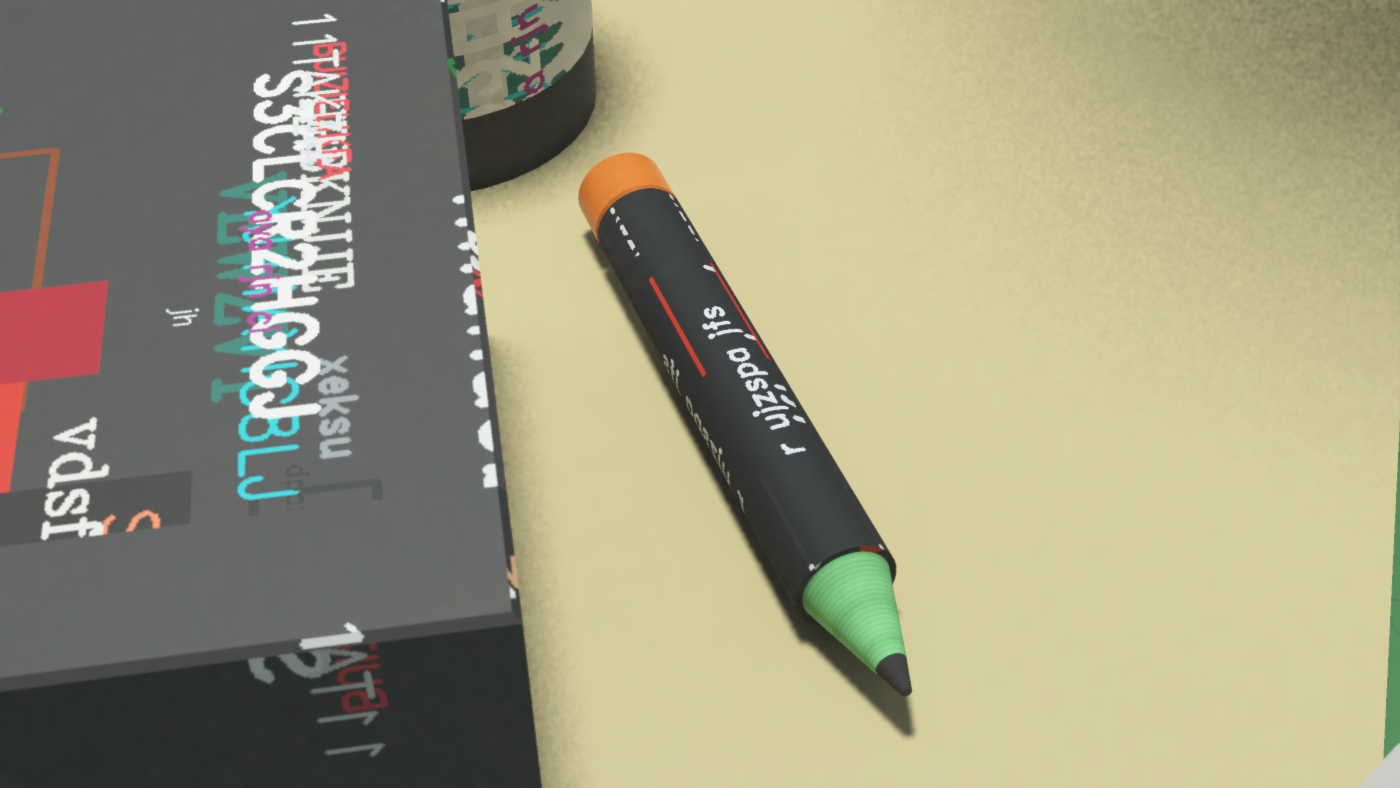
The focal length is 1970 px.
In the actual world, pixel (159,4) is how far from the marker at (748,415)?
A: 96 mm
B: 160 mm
A
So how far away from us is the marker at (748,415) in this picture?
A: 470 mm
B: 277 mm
B
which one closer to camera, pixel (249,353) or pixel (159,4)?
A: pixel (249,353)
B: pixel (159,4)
A
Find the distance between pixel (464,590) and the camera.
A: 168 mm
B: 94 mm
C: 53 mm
A
